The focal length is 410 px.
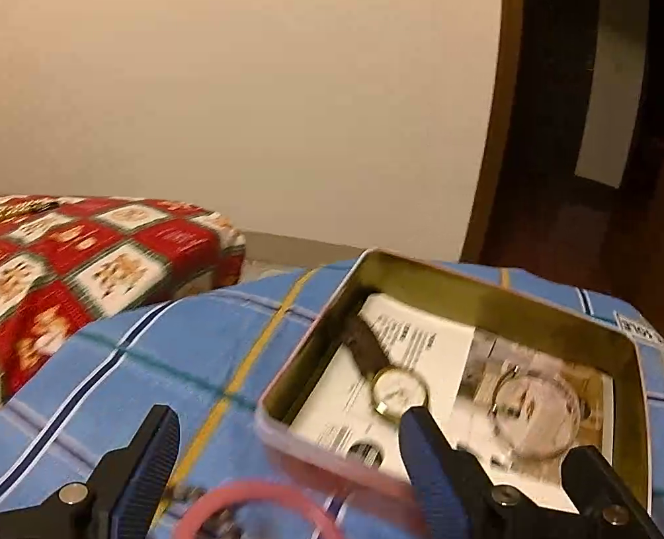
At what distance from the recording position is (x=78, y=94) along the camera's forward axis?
1230 millimetres

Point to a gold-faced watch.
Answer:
[393, 391]

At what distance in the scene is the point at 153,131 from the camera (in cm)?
129.3

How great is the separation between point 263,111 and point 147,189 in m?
0.569

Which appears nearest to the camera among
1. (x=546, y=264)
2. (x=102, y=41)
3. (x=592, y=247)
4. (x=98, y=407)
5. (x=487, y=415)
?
(x=98, y=407)

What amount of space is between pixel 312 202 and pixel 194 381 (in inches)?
46.33

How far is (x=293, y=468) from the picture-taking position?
0.175 meters

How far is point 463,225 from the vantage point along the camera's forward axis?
1310mm

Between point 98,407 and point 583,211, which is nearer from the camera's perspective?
point 98,407

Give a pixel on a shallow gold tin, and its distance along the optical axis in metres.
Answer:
(502,291), 0.248 metres

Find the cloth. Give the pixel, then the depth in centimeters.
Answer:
(125,381), 21.4 centimeters

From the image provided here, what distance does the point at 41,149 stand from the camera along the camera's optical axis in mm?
1380

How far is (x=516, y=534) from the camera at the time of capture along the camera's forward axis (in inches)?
2.41

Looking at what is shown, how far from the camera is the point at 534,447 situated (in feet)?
0.663

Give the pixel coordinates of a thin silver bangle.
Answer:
(535, 407)

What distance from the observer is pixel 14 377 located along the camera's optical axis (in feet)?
0.731

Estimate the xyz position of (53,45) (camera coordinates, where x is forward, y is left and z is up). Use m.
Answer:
(1.117, 1.022, 0.901)

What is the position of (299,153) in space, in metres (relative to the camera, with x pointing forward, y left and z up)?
(1.271, 0.097, 0.373)

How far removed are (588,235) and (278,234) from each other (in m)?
1.859

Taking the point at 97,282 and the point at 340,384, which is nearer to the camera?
the point at 340,384

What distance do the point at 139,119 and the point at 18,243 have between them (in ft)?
3.578
